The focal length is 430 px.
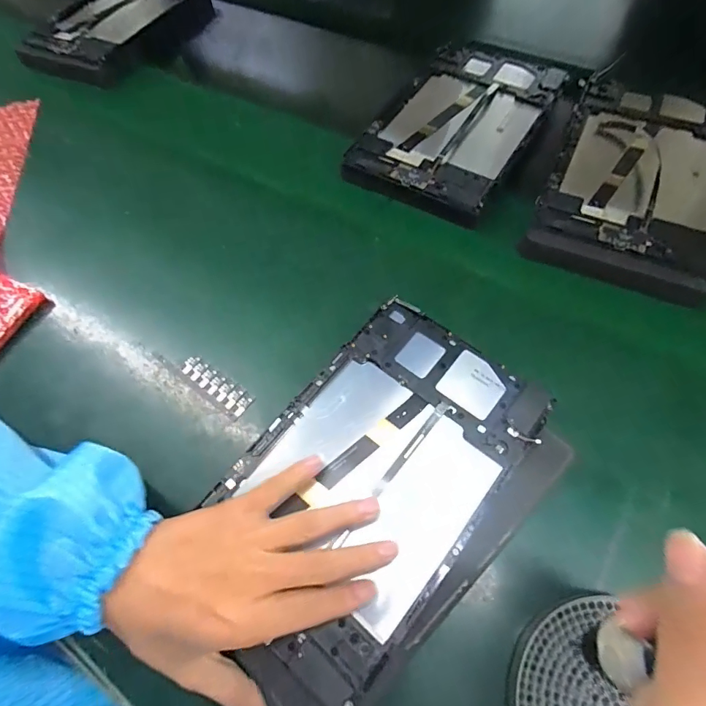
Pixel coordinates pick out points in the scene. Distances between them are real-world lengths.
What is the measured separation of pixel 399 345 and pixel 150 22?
59.6cm

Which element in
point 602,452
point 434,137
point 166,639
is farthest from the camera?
point 434,137

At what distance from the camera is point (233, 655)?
0.814 feet

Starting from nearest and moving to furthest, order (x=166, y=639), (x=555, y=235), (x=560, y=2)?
(x=166, y=639), (x=555, y=235), (x=560, y=2)

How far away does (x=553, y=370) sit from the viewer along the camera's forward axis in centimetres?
34.5

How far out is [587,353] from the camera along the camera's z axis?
1.138 feet

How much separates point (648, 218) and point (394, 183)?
0.222 metres

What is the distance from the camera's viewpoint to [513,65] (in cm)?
48.1

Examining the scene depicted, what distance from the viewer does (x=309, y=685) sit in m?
0.241

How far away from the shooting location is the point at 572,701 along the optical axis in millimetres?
236

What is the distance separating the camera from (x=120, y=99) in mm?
568

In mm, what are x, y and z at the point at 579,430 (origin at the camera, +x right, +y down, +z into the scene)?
(171, 58, 324)

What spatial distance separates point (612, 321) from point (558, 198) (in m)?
0.121

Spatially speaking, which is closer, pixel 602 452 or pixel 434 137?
pixel 602 452

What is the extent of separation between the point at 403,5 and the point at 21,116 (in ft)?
2.273

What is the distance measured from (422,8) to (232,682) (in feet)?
3.321

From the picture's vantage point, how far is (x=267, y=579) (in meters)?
0.232

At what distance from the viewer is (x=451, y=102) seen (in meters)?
0.461

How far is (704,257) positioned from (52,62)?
0.770m

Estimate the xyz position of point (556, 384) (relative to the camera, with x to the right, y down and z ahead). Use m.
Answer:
(0.162, 0.025, 0.341)

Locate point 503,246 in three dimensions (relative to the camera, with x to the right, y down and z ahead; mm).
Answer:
(134, -95, 384)

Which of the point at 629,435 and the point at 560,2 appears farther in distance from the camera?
the point at 560,2
